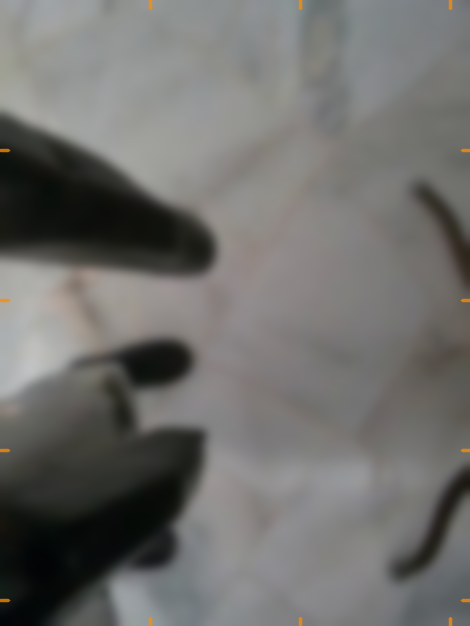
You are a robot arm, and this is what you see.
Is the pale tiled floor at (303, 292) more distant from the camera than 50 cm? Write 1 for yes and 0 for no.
1
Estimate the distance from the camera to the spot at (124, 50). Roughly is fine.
About 65 cm
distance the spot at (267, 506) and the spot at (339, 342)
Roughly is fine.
About 30 cm
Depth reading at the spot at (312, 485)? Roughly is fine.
About 65 cm
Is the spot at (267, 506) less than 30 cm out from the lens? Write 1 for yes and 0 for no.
0
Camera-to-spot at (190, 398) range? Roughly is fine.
About 64 cm
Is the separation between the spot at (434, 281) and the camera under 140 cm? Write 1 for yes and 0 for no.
1
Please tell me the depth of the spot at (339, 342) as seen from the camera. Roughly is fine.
About 66 cm
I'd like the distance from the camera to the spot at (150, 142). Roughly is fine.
About 65 cm
